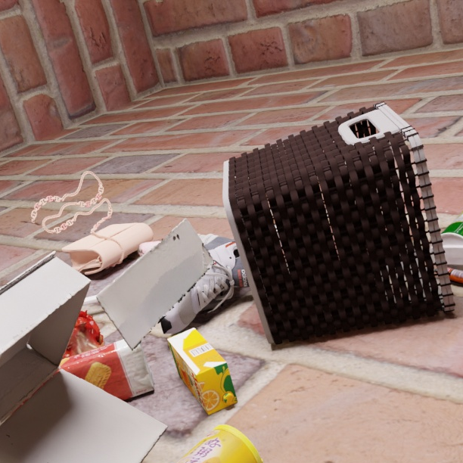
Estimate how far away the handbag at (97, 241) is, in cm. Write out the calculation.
Edge pixels: (51, 195), (117, 264)
Real span ~ 18.7 cm
Span in pixels = sqrt((117 - 51)**2 + (264 - 195)**2) = 95 px
Focal length ~ 690 px
Distance from the camera = focal length * real span / span in pixels = 690 * 18.7 / 95 = 135.8 cm
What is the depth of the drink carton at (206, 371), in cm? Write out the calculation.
Edge pixels: (186, 330), (220, 410)
Real span ~ 11.0 cm
Span in pixels = sqrt((220 - 186)**2 + (410 - 330)**2) = 87 px
Distance from the camera = focal length * real span / span in pixels = 690 * 11.0 / 87 = 87.2 cm
